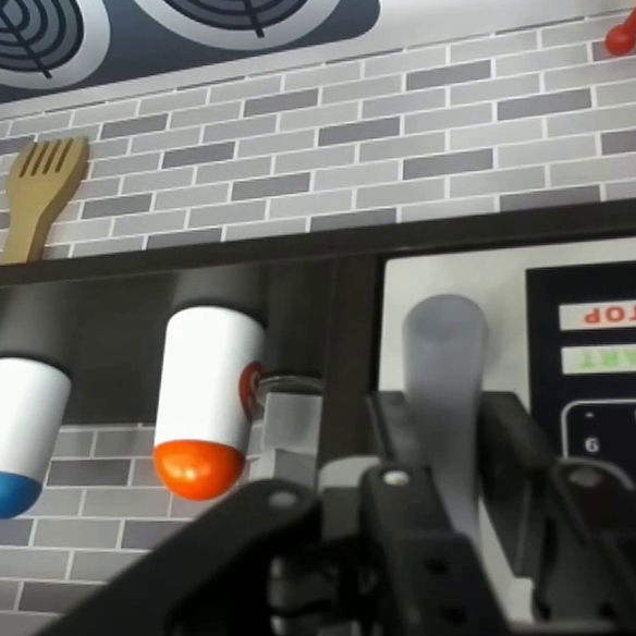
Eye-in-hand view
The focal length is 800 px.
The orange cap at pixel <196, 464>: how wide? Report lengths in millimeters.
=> ~25 millimeters.
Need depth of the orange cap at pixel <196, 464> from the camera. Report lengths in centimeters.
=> ~23.7 centimeters.
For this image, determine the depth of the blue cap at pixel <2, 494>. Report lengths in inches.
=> ~11.4 inches.
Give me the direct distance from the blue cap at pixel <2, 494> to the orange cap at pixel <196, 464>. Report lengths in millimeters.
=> ~96 millimeters.
